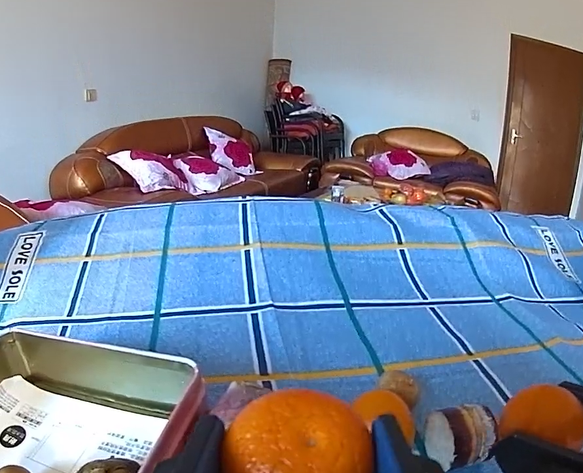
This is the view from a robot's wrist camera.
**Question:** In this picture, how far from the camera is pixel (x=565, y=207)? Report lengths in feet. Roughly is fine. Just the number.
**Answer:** 12

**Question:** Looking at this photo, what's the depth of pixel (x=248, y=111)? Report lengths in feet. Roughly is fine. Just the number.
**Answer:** 13

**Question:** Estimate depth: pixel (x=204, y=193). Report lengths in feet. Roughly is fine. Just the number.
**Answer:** 8

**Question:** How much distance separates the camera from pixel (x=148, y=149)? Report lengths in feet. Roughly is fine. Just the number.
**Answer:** 8

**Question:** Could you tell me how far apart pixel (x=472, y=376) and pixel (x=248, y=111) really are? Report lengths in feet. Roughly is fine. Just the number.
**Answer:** 14

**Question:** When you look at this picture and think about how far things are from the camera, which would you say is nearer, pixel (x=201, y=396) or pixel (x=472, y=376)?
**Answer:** pixel (x=201, y=396)

